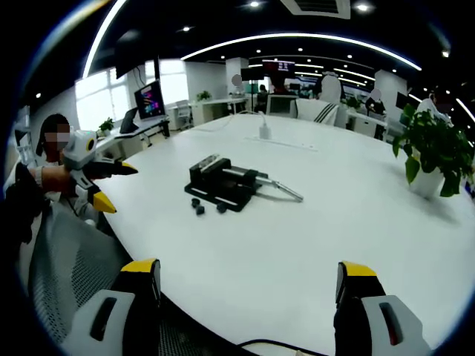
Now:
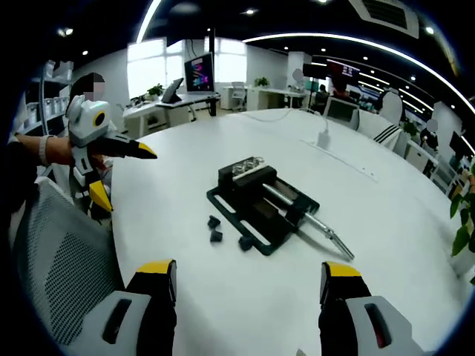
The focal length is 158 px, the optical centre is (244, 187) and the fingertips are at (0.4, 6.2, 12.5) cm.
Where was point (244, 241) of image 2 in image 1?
[220, 207]
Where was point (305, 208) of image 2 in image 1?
[255, 174]
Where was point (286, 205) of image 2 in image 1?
[241, 176]
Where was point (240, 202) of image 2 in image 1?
[209, 185]
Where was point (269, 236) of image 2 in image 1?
[236, 200]
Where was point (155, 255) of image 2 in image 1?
[157, 235]
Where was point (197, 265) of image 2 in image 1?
[191, 231]
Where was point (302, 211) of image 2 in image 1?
[253, 176]
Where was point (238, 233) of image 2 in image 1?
[214, 204]
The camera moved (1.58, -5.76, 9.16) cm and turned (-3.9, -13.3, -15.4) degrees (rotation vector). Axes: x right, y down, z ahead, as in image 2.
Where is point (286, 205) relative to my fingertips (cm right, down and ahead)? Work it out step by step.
Same point in image 1: (241, 176)
Lens distortion: small
Corrected for the turn = (241, 176) rotated by (3.9, 13.3, 15.4) degrees = (283, 169)
Disparity in y = 169 - 205 = -36 px
Pixels from centre = 169 - 187 = -18 px
Depth = (focal length * move down - pixels from centre * move ahead) / disparity = (158 * (-5.76) - (-18) * 9.16) / (-36) = (-910.08 - (-164.88)) / (-36) = -745.2 / (-36) = 20.7 cm
Right of the camera = (x - centre x) * depth / focal length = (286 - 244) * 20.7 / 158 = 5.5 cm
Down from the camera = (y - centre y) * depth / focal length = (205 - 187) * 20.7 / 158 = 2.4 cm
From the fingertips = (right, down, depth) - fingertips = (5.5, 2.4, 20.7) - (0.4, 6.2, 12.5) = (5.1, -3.8, 8.2) cm
Would the fingertips close on that exact spot? no
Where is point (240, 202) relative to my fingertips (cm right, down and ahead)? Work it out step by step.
Same point in image 1: (209, 185)
Lens distortion: small
Corrected for the turn = (209, 185) rotated by (3.9, 13.3, 15.4) degrees = (249, 170)
Disparity in y = 170 - 202 = -32 px
Pixels from centre = 170 - 187 = -17 px
Depth = (focal length * move down - pixels from centre * move ahead) / disparity = (158 * (-5.76) - (-17) * 9.16) / (-32) = (-910.08 - (-155.72)) / (-32) = -754.36 / (-32) = 23.6 cm
Right of the camera = (x - centre x) * depth / focal length = (240 - 244) * 23.6 / 158 = -0.6 cm
Down from the camera = (y - centre y) * depth / focal length = (202 - 187) * 23.6 / 158 = 2.2 cm
From the fingertips = (right, down, depth) - fingertips = (-0.6, 2.2, 23.6) - (0.4, 6.2, 12.5) = (-1.0, -4.0, 11.1) cm
Would the fingertips close on that exact spot? no
